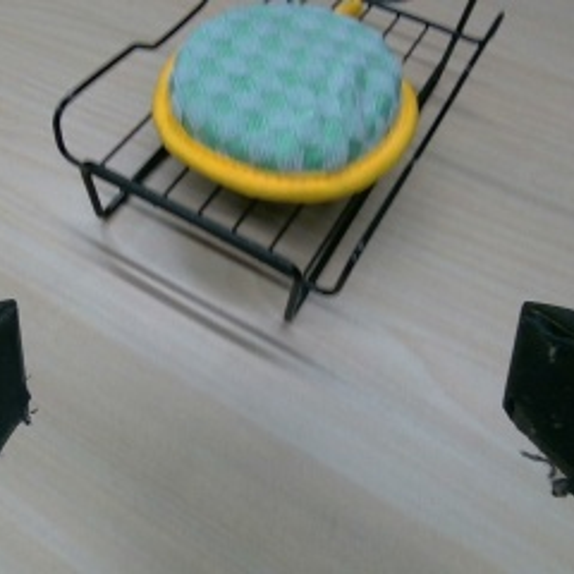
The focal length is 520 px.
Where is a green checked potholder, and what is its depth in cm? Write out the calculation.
Pixel: (285, 77)
Endpoints: (171, 88), (398, 88)
Apparent size = 398 - 171 = 227 px
True size ≈ 9.8 cm
Distance from the camera = focal length × true size / apparent size = 520 × 9.8 / 227 = 22.4 cm
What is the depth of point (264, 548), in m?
0.19
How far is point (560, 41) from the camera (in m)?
0.34
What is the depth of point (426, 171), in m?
0.28
